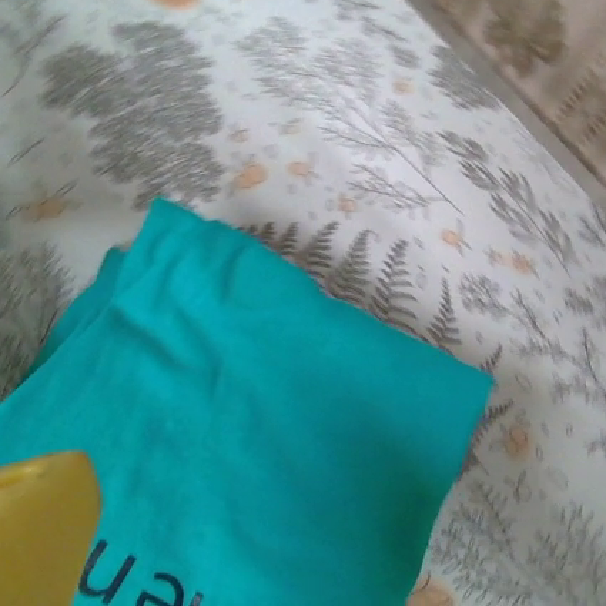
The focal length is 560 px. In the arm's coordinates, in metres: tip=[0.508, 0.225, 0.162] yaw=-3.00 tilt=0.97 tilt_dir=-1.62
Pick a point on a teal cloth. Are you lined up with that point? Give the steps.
Teal cloth: pixel (273, 438)
Spot straight below the gripper: (277, 520)
Error right in the picture: about -0.003 m
Error up in the picture: about 0.024 m
Picture right, in the arm's axes = (cos(yaw), sin(yaw)) = (cos(-3.00), sin(-3.00)) = (-0.990, -0.141)
Picture up, in the arm's axes = (-sin(yaw), cos(yaw)) = (0.141, -0.990)
Move = error right * picture right + error up * picture up = -0.003 * (-0.990, -0.141) + 0.024 * (0.141, -0.990) = (0.006, -0.023) m
Target = tip + move = (0.508, 0.225) + (0.006, -0.023) = (0.514, 0.202) m
Length of the move = sqrt(0.006^2 + (-0.023)^2) = 0.024 m
Lined up (within 0.02 m)? 0.024 >= 0.02, so no
